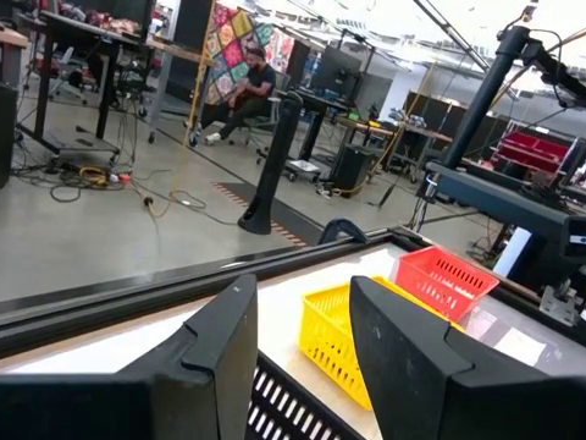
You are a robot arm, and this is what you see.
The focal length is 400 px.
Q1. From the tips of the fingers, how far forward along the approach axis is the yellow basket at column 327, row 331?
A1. The yellow basket at column 327, row 331: 0.202 meters.

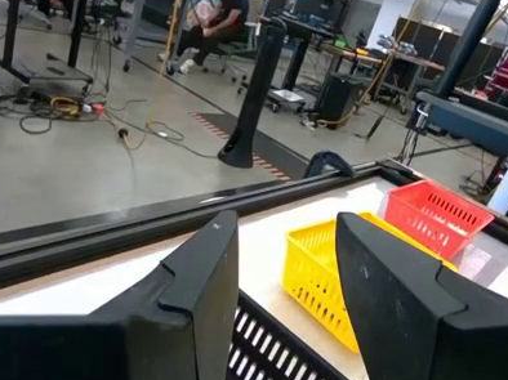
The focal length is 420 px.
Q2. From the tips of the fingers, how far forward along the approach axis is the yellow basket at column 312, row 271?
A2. The yellow basket at column 312, row 271: 0.202 meters.

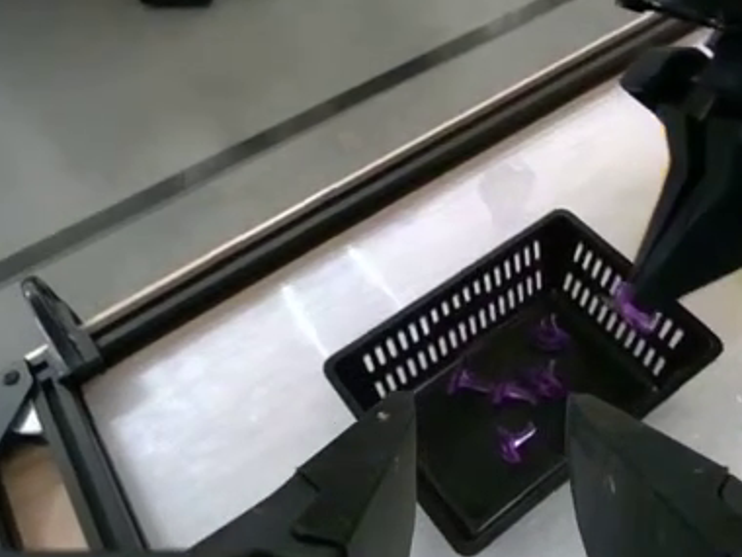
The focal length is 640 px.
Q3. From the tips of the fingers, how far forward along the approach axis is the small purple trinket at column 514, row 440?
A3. The small purple trinket at column 514, row 440: 0.186 meters.

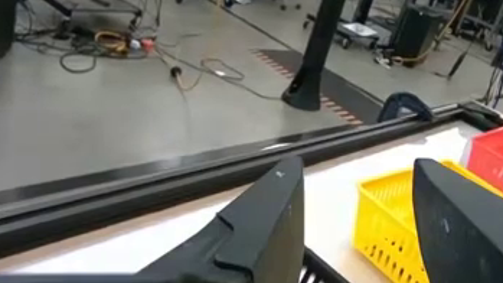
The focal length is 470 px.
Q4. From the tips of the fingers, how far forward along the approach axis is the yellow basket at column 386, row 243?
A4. The yellow basket at column 386, row 243: 0.199 meters.

